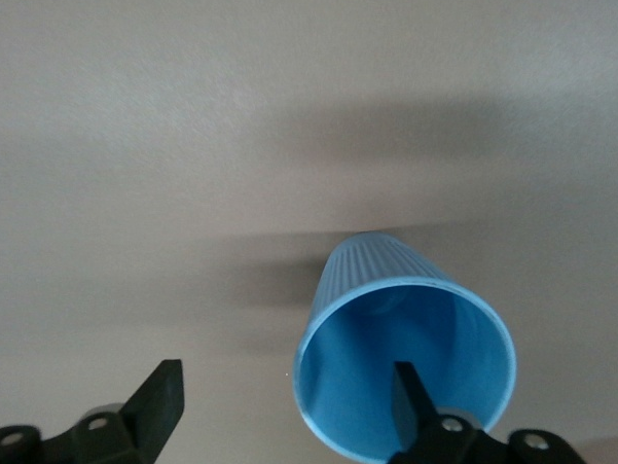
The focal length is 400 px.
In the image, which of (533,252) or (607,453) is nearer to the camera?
(533,252)

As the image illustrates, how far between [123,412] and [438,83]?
0.692 feet

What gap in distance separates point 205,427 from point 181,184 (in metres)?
0.176

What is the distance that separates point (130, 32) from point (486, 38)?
0.627 feet

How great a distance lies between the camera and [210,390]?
0.905ft

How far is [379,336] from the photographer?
0.234 meters

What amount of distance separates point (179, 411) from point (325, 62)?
18.3 cm

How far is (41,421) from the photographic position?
0.285 meters

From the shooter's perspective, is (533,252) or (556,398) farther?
(556,398)

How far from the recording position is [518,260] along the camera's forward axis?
0.808 ft

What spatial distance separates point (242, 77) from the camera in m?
0.220

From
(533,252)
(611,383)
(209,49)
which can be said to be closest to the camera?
(209,49)

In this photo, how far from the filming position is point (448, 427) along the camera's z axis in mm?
105

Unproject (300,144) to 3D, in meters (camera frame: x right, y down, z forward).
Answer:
(-0.005, -0.050, 0.229)

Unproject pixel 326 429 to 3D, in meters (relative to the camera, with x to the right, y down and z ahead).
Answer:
(0.007, 0.077, 0.153)

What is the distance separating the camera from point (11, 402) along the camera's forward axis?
281mm

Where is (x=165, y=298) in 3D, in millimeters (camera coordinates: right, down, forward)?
(-93, 43, 257)

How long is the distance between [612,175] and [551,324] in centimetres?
10.0

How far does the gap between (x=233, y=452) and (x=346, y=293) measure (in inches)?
8.48

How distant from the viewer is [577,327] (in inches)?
10.17

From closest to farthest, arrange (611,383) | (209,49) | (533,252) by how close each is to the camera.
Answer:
(209,49)
(533,252)
(611,383)

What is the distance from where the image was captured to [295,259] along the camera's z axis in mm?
248

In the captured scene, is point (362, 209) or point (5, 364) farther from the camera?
point (5, 364)
